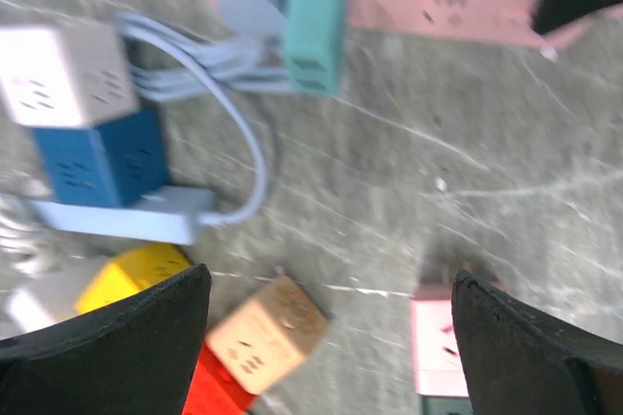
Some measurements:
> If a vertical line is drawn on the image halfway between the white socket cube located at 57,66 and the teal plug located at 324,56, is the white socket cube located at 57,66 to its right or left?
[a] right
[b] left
b
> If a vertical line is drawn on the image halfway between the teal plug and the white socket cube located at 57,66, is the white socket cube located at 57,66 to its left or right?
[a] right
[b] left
b
